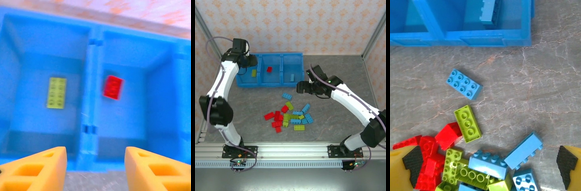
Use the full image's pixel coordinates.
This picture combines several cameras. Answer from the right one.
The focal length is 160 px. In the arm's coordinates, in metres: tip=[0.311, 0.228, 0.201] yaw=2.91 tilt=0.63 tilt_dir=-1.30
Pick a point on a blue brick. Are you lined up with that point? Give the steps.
Blue brick: pixel (486, 10)
Spot straight below the gripper: (524, 123)
Error right in the picture ≈ -0.056 m
Error up in the picture ≈ 0.193 m
Picture right, in the arm's axes = (cos(yaw), sin(yaw)) = (cos(2.91), sin(2.91)) = (-0.973, 0.230)
Picture up, in the arm's axes = (-sin(yaw), cos(yaw)) = (-0.230, -0.973)
Move = error right * picture right + error up * picture up = -0.056 * (-0.973, 0.230) + 0.193 * (-0.230, -0.973) = (0.010, -0.201) m
New position = tip + move = (0.311, 0.228) + (0.010, -0.201) = (0.321, 0.027) m
Length of the move = sqrt(0.010^2 + (-0.201)^2) = 0.201 m
Lined up (within 0.02 m)? 0.201 >= 0.02, so no
